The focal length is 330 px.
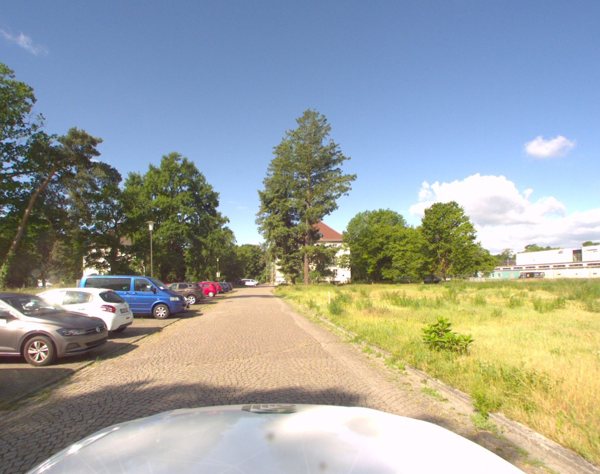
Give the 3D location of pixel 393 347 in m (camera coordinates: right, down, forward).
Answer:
(1.89, 2.23, 6.82)

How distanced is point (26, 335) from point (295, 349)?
5519 mm

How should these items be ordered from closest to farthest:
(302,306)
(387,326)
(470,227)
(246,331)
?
(387,326) < (246,331) < (302,306) < (470,227)

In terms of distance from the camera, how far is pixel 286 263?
56287 mm

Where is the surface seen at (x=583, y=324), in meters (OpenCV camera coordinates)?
(7.72, 2.42, 9.82)

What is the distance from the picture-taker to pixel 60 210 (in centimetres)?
3737

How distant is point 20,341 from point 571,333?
40.5ft

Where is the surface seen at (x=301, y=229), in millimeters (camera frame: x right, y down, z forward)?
(-74, -1045, 53747)

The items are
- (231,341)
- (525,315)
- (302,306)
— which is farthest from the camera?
(302,306)

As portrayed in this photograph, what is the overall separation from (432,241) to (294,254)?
2062cm

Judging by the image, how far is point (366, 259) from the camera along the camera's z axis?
6100 cm

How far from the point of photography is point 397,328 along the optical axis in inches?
319

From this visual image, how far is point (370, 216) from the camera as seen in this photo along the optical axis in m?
82.8

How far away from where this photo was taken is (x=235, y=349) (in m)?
6.93

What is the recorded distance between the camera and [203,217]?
6485 cm

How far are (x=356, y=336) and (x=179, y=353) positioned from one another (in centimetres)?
448

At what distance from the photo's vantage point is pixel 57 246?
3460cm

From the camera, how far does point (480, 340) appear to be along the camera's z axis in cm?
675

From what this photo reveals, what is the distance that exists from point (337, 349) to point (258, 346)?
1.75 meters

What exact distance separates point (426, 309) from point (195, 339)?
10264 millimetres

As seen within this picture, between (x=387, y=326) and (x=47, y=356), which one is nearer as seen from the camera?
(x=47, y=356)

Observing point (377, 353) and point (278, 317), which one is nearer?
point (377, 353)

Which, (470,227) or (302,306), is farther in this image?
(470,227)
